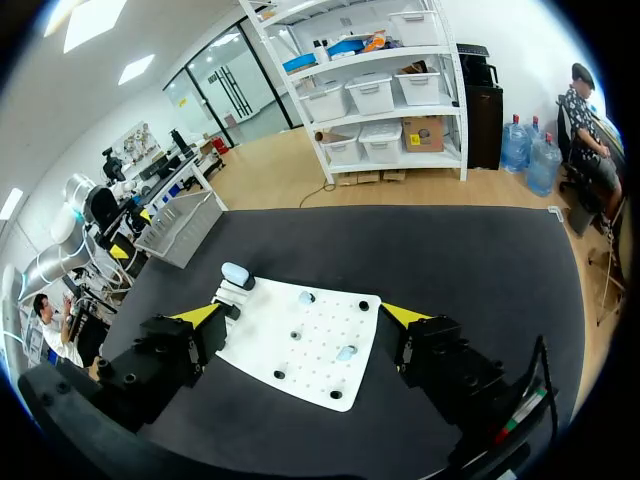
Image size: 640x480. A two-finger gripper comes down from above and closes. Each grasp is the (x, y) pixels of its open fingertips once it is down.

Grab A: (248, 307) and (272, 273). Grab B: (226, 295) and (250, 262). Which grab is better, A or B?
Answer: B

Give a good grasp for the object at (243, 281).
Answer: [[234, 291], [248, 268]]

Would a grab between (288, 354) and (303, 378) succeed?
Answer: No

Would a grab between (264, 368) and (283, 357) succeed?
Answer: No

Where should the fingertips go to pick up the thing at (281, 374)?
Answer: [[271, 380], [290, 369]]

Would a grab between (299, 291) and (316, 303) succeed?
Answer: Yes

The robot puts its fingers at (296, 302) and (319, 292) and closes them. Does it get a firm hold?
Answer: No

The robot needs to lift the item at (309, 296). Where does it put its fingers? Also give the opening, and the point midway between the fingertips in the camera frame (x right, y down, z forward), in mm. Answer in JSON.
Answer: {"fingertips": [[302, 307], [311, 287]], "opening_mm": 34, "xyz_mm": [-1, 94, 300]}

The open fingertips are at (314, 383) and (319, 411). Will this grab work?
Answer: No

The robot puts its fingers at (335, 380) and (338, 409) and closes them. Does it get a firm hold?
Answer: Yes

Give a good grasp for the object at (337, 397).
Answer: [[336, 382], [337, 407]]

